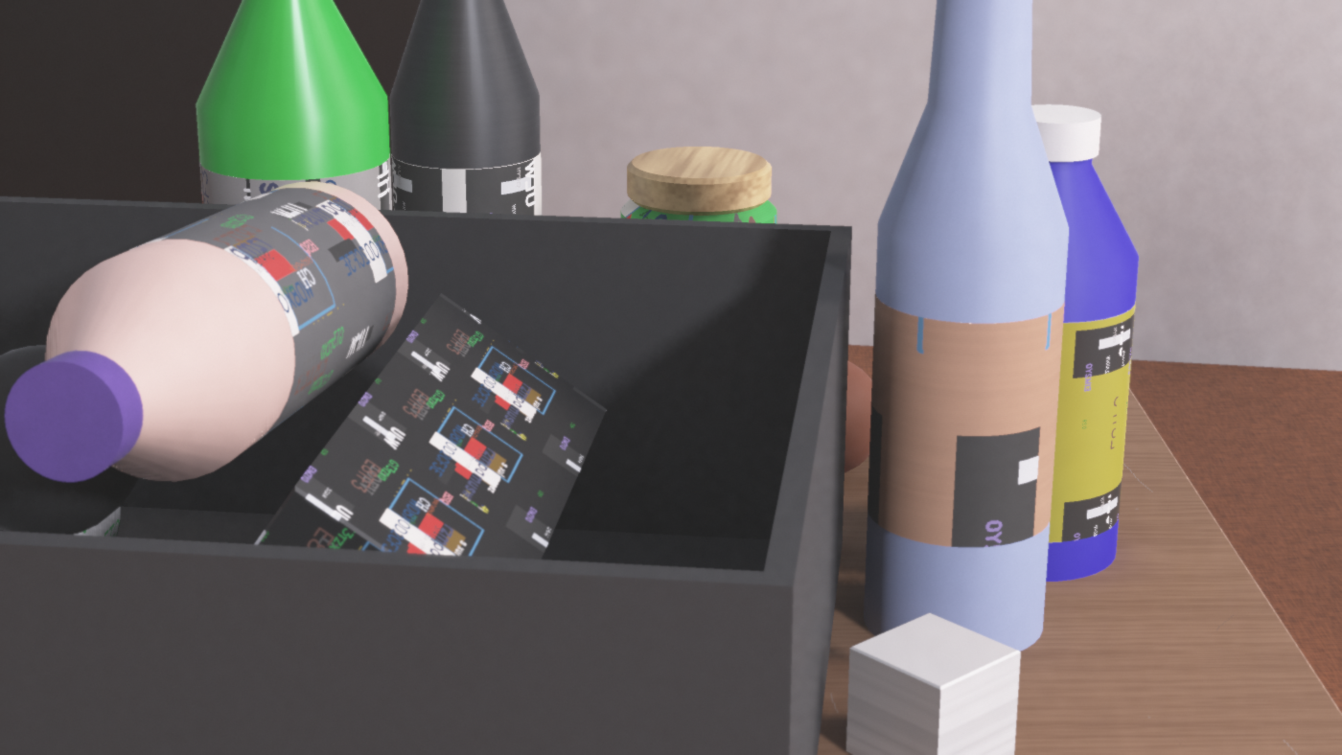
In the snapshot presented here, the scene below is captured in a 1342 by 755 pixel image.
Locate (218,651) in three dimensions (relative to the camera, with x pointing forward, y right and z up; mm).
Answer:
(496, -103, -62)

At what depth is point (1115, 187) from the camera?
11.909ft

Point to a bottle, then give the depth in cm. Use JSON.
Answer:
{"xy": [209, 336], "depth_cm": 56.3}

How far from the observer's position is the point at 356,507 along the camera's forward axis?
0.556 metres

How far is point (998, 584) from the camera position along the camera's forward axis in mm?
697

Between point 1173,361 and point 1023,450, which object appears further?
point 1173,361

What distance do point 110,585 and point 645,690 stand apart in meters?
0.124

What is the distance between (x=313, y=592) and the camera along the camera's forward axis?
488 millimetres

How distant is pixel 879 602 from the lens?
0.715 meters

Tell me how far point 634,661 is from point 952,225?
22.8cm

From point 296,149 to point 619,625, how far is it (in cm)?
34.3

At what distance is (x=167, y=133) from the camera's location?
11.101 ft

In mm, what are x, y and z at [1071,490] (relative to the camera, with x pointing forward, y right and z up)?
(752, 139, -39)

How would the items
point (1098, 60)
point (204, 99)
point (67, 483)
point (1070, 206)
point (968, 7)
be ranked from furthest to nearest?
point (1098, 60)
point (204, 99)
point (1070, 206)
point (968, 7)
point (67, 483)

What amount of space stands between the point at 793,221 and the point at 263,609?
327.8 centimetres

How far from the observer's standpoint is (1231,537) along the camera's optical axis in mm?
3002

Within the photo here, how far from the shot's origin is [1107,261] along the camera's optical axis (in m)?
0.731

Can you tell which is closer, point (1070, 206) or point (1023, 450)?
point (1023, 450)
